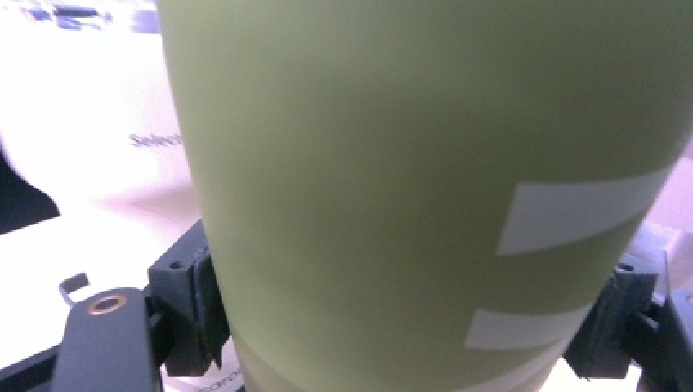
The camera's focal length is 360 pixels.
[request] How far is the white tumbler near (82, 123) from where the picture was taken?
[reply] The camera is 103 mm from the white tumbler near (82, 123).
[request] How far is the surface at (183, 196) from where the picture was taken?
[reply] The camera is 106 mm from the surface at (183, 196).
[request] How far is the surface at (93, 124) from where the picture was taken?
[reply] The camera is 104 mm from the surface at (93, 124).
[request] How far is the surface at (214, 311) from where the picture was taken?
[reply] The camera is 75 mm from the surface at (214, 311).
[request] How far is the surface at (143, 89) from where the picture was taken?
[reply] The camera is 103 mm from the surface at (143, 89).
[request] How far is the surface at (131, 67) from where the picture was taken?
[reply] The camera is 99 mm from the surface at (131, 67).
